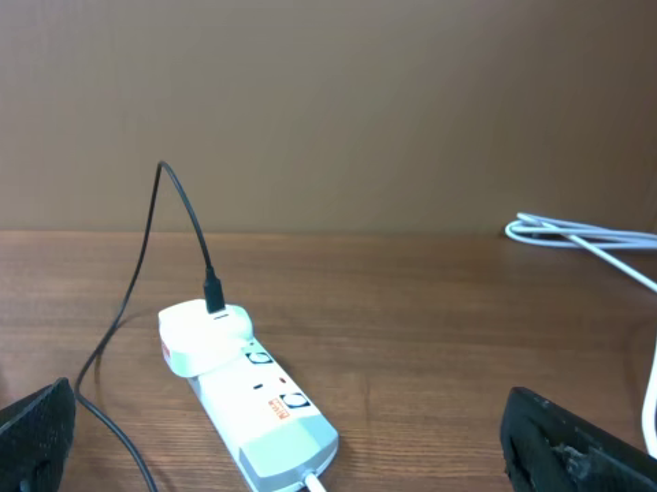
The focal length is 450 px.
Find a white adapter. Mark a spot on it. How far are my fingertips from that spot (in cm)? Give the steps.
Where the fingertips would meet: pixel (287, 407), depth: about 9.5 cm
White adapter: pixel (279, 435), depth: about 28.8 cm
Forward = object depth - fingertip depth = 28.8 - 9.5 = 19.3 cm
Right of the fingertips: about -0.5 cm
Down from the fingertips: about 8.9 cm
Distance = sqrt(forward^2 + right^2 + down^2) = sqrt(19.3^2 + (-0.5)^2 + 8.9^2) = 21.3 cm
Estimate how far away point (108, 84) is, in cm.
56.9
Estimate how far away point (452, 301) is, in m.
0.486
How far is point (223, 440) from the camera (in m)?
0.310
